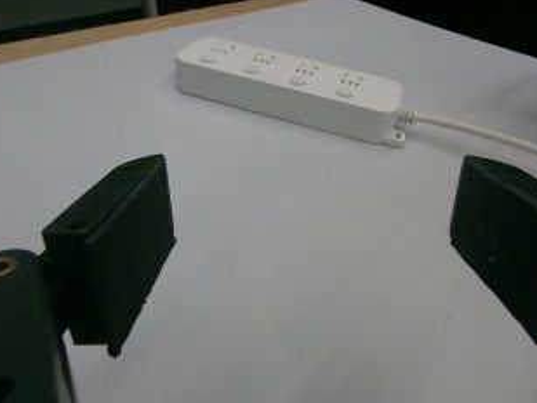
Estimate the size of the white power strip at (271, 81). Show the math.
Real span ≈ 19.7 cm
Opposite edges: (178, 57), (396, 115)
Apparent span = √((396 - 178)² + (115 - 57)²) = 226 px
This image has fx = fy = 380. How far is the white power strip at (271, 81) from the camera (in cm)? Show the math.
Distance from the camera = focal length · real span / apparent span = 380 · 19.7 / 226 = 33.1 cm
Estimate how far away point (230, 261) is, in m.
0.215
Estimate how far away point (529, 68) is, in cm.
48.9
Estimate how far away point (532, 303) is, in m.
0.079
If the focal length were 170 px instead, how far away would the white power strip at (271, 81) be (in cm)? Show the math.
Distance from the camera = focal length · real span / apparent span = 170 · 19.7 / 226 = 14.8 cm
